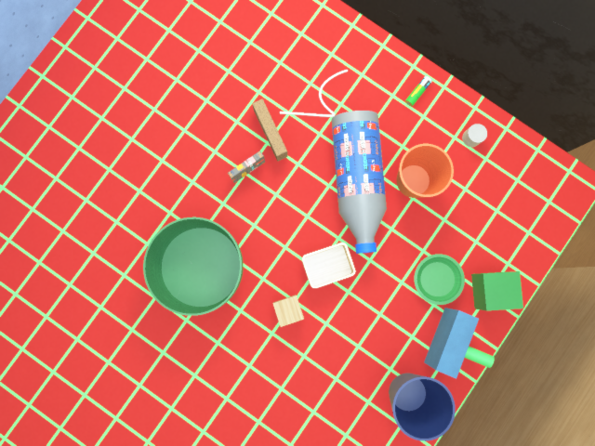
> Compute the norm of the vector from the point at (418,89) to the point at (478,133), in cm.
11
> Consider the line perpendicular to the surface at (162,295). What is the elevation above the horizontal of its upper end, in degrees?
5
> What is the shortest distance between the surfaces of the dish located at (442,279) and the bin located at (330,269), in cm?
9
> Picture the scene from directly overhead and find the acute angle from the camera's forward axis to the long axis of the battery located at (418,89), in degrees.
35
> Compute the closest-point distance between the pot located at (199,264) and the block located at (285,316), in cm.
5
